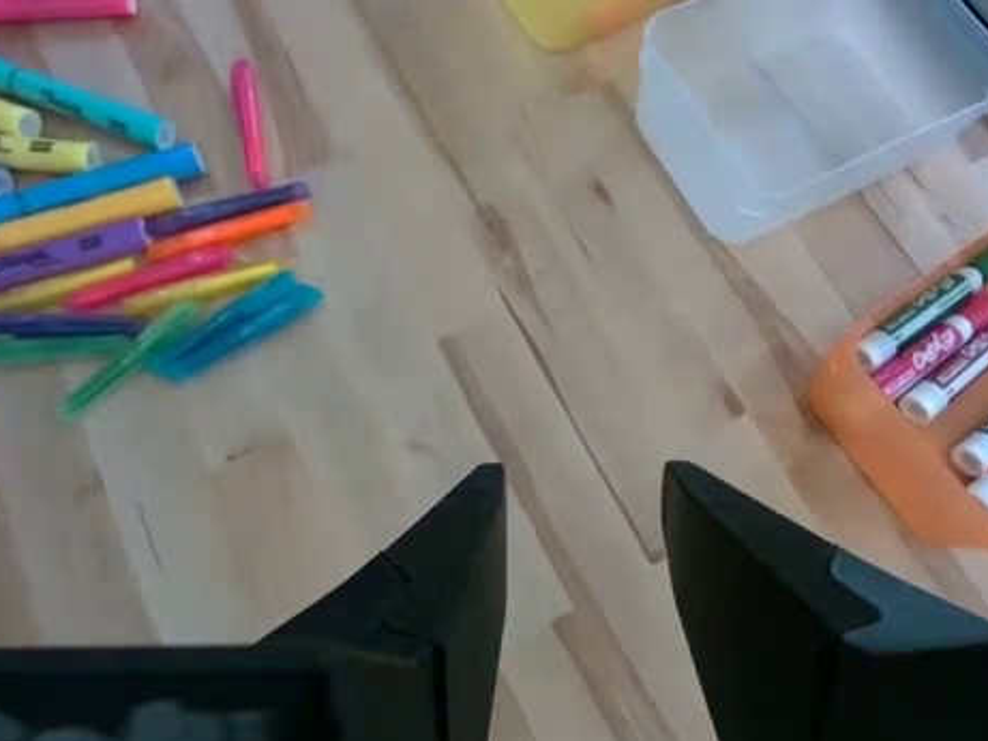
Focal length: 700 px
**Question:** Which way does the green-capped marker at [176, 320] slide in the picture if it's pulled toward the pink marker at [933, 350], left or right?
A: left
B: right
**Answer:** B: right

**Question:** To nudge the pink marker at [933, 350] with the gripper, which way should the gripper head, right or left, from the camera's view?
A: left
B: right
**Answer:** B: right

**Question:** If someone wants to set a spoon beside the green-capped marker at [176, 320] on the same side as the gripper, which side, left or right, in the camera's view should they use?
A: left
B: right
**Answer:** B: right

